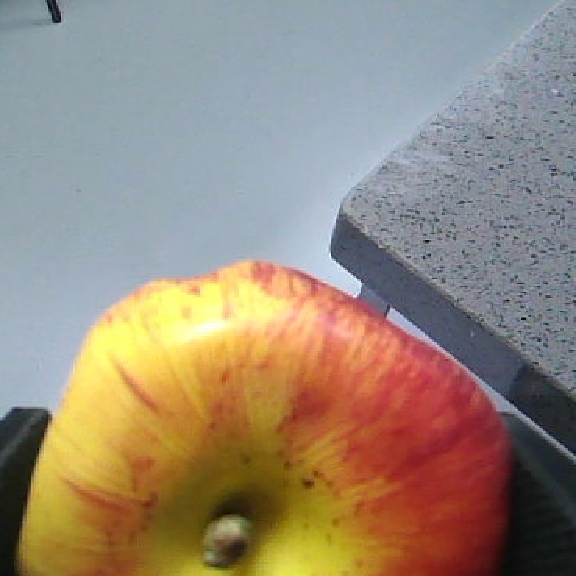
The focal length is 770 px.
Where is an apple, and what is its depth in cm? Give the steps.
Location: (270, 489)
Endpoints: (36, 467), (509, 467)
Span in the image = 509 − 36 = 473 px
Physical span ≈ 6.2 cm
Distance from the camera = focal length × physical span / span in the image = 770 × 6.2 / 473 = 10.1 cm
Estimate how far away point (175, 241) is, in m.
1.268
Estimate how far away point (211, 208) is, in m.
1.305
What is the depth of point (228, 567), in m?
0.096
